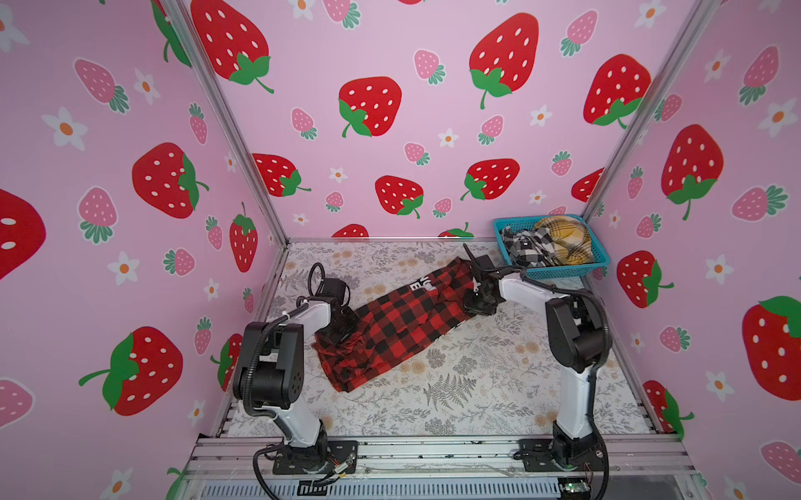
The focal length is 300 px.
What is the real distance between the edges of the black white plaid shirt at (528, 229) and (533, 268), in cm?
18.0
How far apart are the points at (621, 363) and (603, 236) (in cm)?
44.4
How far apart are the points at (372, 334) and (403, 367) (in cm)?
13.9
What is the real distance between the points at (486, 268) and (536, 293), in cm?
22.4
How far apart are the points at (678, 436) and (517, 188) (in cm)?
84.5
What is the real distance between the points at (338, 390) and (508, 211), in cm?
87.4
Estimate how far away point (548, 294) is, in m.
0.61
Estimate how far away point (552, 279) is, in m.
1.10
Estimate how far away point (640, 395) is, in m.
0.90
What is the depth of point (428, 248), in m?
1.21
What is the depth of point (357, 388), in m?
0.86
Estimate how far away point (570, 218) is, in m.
1.15
